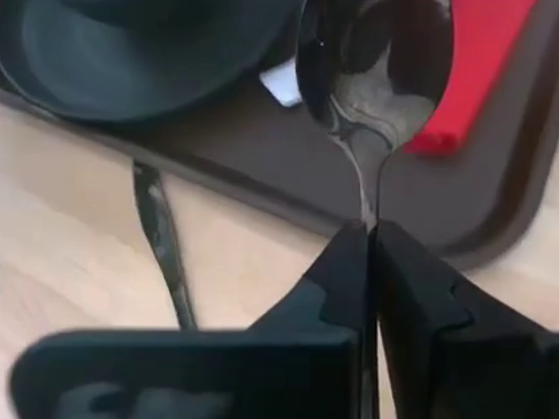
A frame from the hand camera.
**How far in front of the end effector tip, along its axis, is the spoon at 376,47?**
1.9 cm

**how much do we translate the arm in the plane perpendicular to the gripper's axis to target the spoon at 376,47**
right by 0.2 cm; up by 4.8 cm

